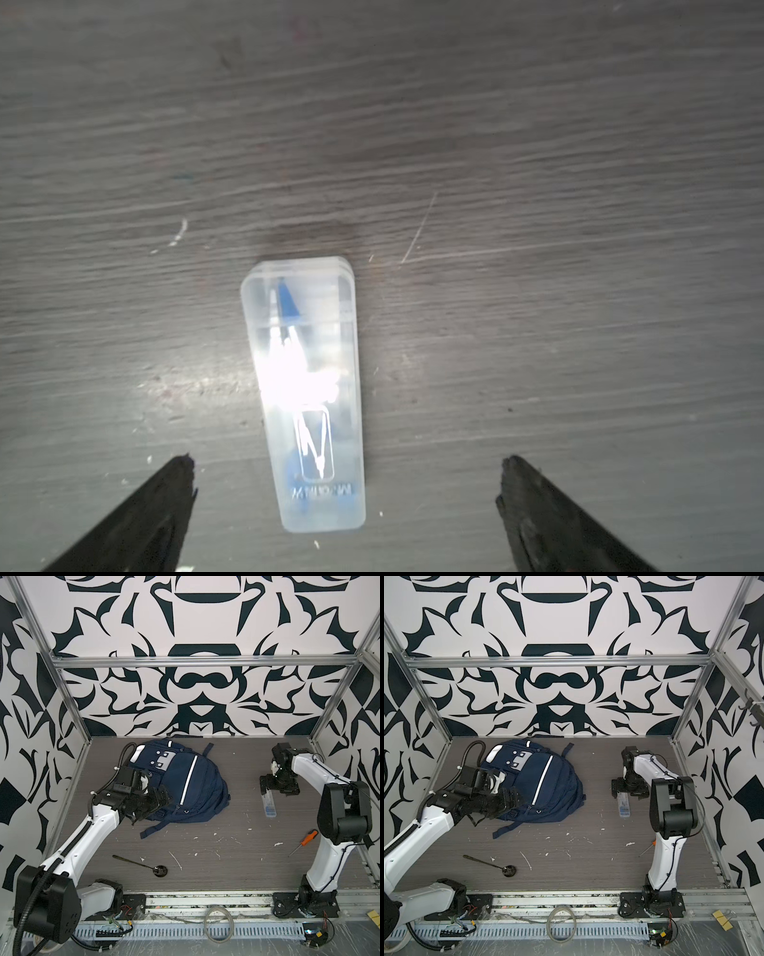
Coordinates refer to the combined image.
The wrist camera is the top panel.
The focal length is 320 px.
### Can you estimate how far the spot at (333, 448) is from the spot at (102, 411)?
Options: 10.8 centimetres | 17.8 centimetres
10.8 centimetres

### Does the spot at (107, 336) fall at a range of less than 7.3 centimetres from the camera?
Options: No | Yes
No

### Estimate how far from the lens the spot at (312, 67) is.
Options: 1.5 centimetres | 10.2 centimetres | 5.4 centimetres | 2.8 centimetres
10.2 centimetres

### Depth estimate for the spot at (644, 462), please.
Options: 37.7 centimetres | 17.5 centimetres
17.5 centimetres

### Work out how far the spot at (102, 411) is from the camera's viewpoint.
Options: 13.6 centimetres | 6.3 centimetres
13.6 centimetres

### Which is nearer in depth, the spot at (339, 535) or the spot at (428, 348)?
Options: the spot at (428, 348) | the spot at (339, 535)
the spot at (428, 348)

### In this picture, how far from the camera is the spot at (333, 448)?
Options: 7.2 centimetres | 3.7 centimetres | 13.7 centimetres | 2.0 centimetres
13.7 centimetres

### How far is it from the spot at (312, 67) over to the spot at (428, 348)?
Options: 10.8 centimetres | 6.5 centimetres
10.8 centimetres

